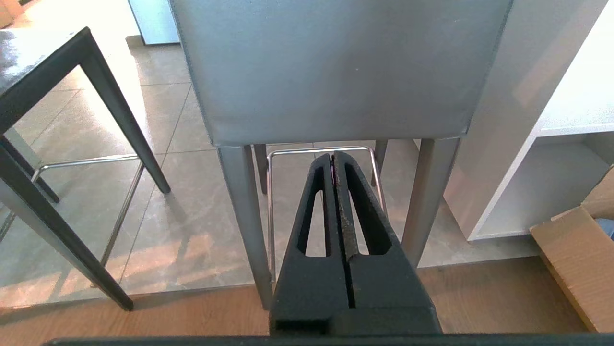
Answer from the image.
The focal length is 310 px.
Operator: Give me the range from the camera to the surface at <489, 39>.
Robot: Roughly 0.348 m
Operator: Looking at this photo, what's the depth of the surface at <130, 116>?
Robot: Roughly 0.859 m
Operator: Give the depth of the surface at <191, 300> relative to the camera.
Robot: Roughly 0.820 m
